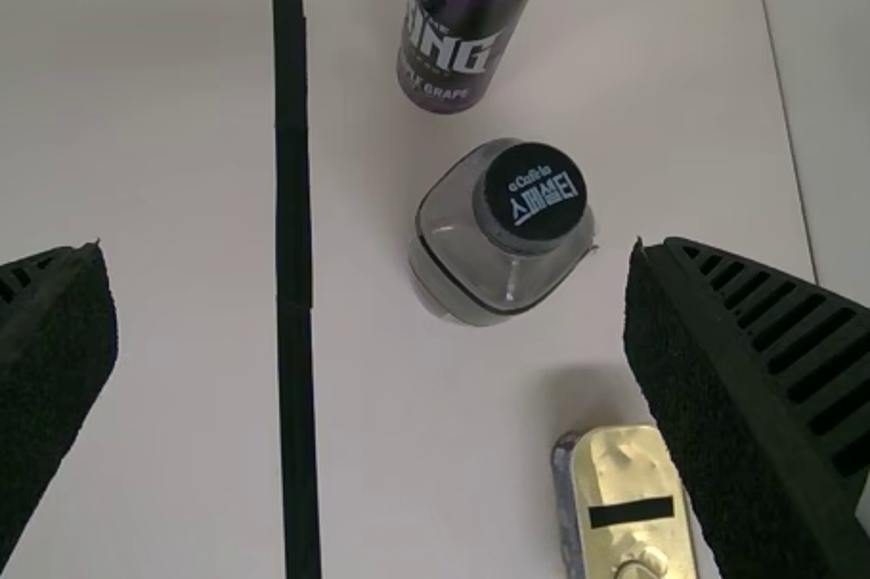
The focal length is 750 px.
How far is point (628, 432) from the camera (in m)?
0.372
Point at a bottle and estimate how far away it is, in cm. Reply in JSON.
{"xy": [505, 220], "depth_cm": 26.9}
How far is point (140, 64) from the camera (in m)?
0.441
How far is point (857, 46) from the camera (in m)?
0.416
